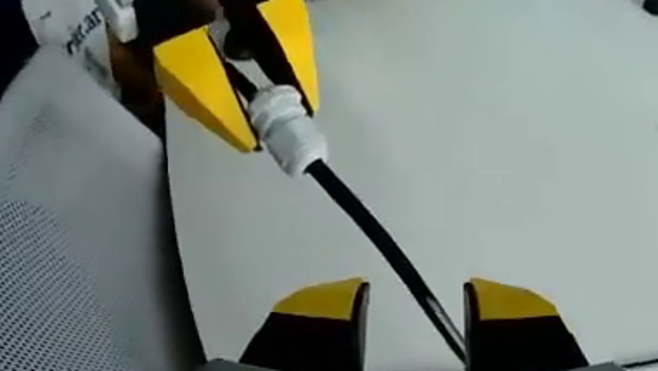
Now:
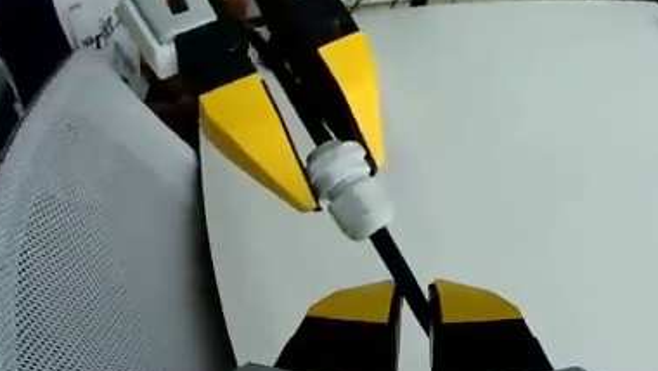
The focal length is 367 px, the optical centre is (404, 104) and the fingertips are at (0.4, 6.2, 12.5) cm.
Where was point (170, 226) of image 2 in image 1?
[138, 212]
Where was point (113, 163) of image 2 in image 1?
[81, 152]
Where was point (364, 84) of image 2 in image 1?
[300, 35]
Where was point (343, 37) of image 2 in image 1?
out of view
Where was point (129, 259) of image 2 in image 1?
[97, 243]
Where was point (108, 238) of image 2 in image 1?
[77, 222]
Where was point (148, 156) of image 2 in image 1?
[116, 145]
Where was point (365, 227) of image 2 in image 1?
[300, 160]
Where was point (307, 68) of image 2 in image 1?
[247, 23]
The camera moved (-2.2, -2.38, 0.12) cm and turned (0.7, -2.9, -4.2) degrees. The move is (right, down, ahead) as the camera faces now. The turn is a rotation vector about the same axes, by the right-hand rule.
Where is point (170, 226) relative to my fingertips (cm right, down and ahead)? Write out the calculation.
In image 1: (138, 212)
Lens distortion: too large to triangulate
Estimated depth ≈ 25.7 cm
Right of the camera ≈ -20.1 cm
Down from the camera ≈ 10.4 cm
From the fingertips = (right, down, depth) - fingertips = (-20.1, 10.4, 25.7) - (0.4, 6.2, 12.5) = (-20.5, 4.2, 13.2) cm
Between the fingers? no
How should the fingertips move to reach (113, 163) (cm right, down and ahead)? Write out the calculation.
In image 1: (81, 152)
Lens distortion: too large to triangulate
Estimated depth ≈ 21.9 cm
Right of the camera ≈ -22.8 cm
Down from the camera ≈ 4.6 cm
From the fingertips = (right, down, depth) - fingertips = (-22.8, 4.6, 21.9) - (0.4, 6.2, 12.5) = (-23.2, -1.6, 9.4) cm
Between the fingers? no
